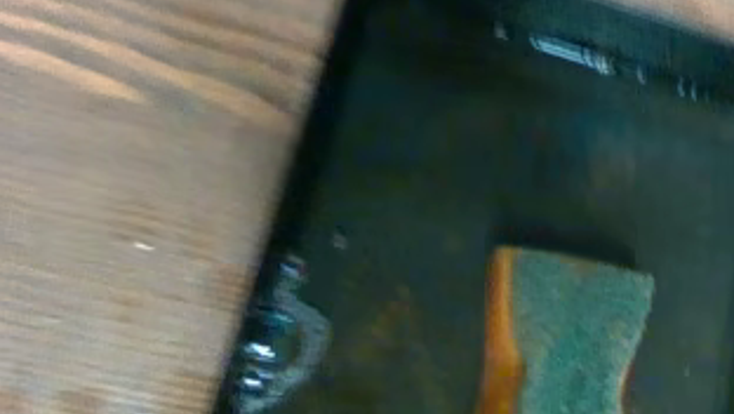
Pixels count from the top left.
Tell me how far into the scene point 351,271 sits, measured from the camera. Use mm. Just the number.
273
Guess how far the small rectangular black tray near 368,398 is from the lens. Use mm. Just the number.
262
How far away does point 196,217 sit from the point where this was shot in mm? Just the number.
279
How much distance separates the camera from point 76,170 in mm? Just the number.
281
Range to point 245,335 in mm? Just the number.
267
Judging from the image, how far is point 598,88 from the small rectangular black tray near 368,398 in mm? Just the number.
148
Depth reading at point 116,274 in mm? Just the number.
272
